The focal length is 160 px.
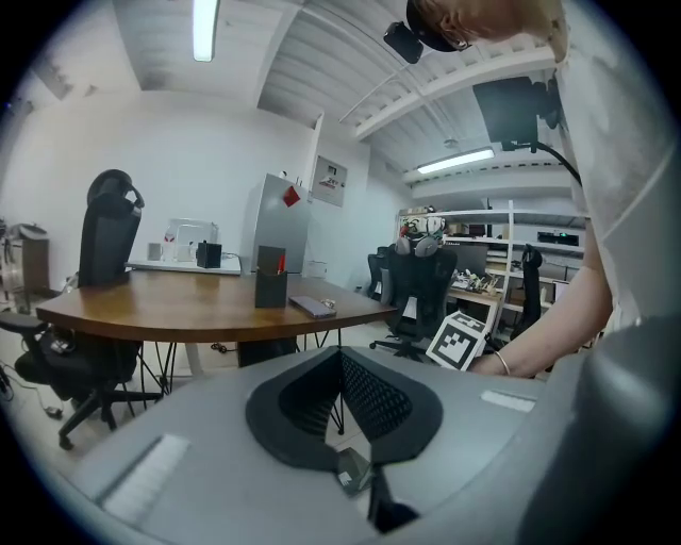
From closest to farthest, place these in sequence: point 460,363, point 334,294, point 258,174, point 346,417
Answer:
point 460,363 < point 334,294 < point 346,417 < point 258,174

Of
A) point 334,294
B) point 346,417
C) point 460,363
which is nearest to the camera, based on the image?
point 460,363

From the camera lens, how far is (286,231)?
1394 millimetres

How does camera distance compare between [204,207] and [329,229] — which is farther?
[329,229]

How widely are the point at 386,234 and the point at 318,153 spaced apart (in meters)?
1.87

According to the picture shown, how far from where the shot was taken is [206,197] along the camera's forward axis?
1321 millimetres

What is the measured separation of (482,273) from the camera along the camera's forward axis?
5.417ft

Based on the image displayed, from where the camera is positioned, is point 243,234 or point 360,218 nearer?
point 243,234

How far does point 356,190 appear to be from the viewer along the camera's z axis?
2.26 metres

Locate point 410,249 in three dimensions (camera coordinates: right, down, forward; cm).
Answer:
(45.5, -13.7, 100.4)

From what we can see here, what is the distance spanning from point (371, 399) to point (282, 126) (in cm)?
263.2

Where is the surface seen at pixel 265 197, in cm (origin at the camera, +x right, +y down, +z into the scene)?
(-62.4, -60.6, 119.4)

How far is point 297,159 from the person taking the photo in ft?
6.02

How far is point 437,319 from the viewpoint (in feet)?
3.59

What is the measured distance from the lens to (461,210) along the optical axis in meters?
3.24

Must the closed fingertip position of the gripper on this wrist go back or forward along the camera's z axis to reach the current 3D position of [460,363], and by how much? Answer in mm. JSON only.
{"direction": "forward", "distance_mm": 69}

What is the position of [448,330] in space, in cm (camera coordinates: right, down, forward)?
(16.4, 9.2, 21.0)

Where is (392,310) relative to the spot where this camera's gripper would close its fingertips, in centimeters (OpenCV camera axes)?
(16.9, 8.4, 42.2)

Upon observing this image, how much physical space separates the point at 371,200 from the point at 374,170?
1.921 feet

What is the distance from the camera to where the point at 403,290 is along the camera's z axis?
4.008 feet

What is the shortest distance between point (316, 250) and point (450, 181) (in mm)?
3173

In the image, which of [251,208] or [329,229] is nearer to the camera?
[251,208]

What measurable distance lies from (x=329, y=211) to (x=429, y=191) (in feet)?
8.62

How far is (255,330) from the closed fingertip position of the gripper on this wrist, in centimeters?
25.4

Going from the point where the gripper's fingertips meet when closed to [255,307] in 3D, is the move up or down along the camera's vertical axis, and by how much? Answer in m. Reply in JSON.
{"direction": "down", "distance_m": 0.041}

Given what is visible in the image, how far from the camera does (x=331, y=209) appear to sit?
80.89 inches

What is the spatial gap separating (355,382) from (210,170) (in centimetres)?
217.3
